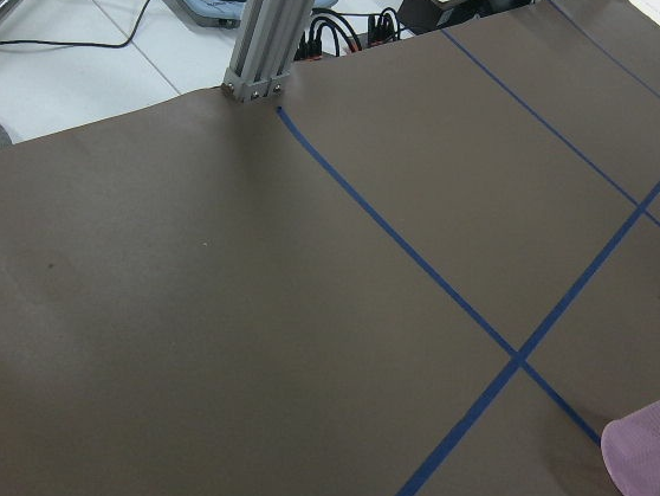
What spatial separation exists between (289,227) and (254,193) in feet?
0.152

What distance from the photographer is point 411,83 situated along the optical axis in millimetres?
721

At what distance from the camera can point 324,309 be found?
463mm

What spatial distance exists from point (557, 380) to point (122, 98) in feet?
1.885

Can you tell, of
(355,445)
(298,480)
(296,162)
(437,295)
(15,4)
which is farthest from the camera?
(15,4)

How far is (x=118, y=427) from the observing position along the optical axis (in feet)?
1.157

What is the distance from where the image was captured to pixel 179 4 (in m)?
0.806

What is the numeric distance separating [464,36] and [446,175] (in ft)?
1.145

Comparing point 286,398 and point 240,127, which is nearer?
point 286,398

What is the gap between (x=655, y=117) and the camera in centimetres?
96.0

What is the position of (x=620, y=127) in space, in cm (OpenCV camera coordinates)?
(47.3, -19.7, 88.4)

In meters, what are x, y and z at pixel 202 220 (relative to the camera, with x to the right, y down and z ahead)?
(-0.108, -0.023, 0.469)

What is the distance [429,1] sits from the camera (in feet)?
3.241

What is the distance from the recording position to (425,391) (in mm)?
452

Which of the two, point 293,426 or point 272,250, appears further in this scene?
point 272,250

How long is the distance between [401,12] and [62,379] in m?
0.906

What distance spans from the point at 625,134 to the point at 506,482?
0.667 metres

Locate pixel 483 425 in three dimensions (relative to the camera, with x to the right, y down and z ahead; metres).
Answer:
(0.127, 0.147, 0.454)

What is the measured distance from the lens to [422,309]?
19.79 inches

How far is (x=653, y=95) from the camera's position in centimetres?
102.1

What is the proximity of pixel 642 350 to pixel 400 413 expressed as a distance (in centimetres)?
31.9

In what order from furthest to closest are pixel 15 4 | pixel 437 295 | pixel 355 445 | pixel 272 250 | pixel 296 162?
pixel 15 4 → pixel 296 162 → pixel 437 295 → pixel 272 250 → pixel 355 445

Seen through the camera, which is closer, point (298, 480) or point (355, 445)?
point (298, 480)
